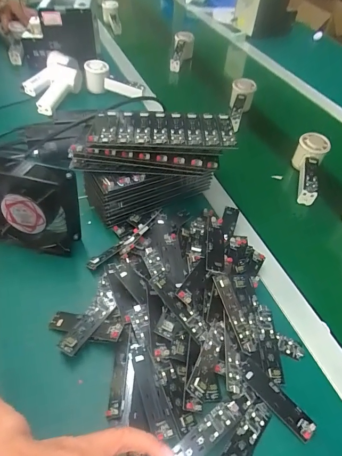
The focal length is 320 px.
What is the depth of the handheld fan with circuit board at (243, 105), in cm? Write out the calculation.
Opposite edges: (253, 80), (234, 132)
Physical size ~ 12.9 cm
Size in the image = sqrt((253 - 234)**2 + (132 - 80)**2) = 55 px
Depth = focal length * physical size / size in the image = 320 * 12.9 / 55 = 75.1 cm
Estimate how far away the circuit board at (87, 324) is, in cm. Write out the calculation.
Opposite edges: (112, 293), (61, 352)
Physical size ~ 9.1 cm
Size in the image = sqrt((112 - 61)**2 + (352 - 293)**2) = 78 px
Depth = focal length * physical size / size in the image = 320 * 9.1 / 78 = 37.3 cm
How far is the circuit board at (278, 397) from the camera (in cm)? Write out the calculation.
Opposite edges: (241, 364), (312, 437)
Physical size ~ 11.0 cm
Size in the image = sqrt((312 - 241)**2 + (437 - 364)**2) = 102 px
Depth = focal length * physical size / size in the image = 320 * 11.0 / 102 = 34.5 cm
